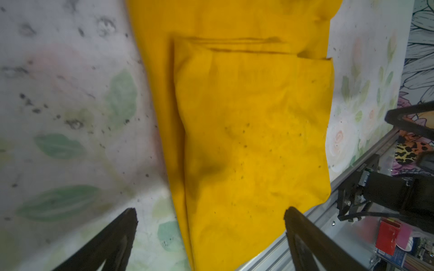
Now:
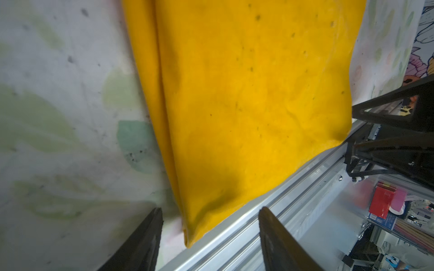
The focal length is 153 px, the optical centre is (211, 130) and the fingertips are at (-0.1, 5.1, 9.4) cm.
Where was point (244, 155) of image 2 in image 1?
[239, 231]
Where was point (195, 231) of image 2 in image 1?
out of view
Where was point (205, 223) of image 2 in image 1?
out of view
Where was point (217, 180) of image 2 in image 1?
[219, 253]
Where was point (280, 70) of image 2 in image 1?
[264, 169]
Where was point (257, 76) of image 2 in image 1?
[246, 178]
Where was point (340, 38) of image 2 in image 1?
[310, 136]
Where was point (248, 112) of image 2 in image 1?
[240, 203]
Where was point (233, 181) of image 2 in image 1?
[231, 252]
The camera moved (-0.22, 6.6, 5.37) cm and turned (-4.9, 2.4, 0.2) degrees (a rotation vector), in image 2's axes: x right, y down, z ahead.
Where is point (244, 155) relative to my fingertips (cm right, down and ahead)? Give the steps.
In image 1: (239, 231)
Lens distortion: small, but non-square pixels can throw off triangulation
Depth ≈ 10.6 cm
Right of the camera = (x - centre x) · depth / focal length = (244 - 211) · 10.6 / 153 = 2.3 cm
Down from the camera = (y - centre y) · depth / focal length = (155 - 130) · 10.6 / 153 = 1.7 cm
Offset = (right, down, depth) - fingertips = (2.3, 1.7, 10.6) - (-0.1, 5.1, 9.4) = (2.4, -3.4, 1.2) cm
Between the fingers? no
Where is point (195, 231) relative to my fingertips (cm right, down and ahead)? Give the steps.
In image 1: out of view, so can't triangulate
Depth ≈ 9.6 cm
Right of the camera ≈ -1.0 cm
Down from the camera ≈ 6.0 cm
Offset = (right, down, depth) - fingertips = (-1.0, 6.0, 9.6) - (-0.1, 5.1, 9.4) = (-0.9, 0.9, 0.2) cm
Between the fingers? yes
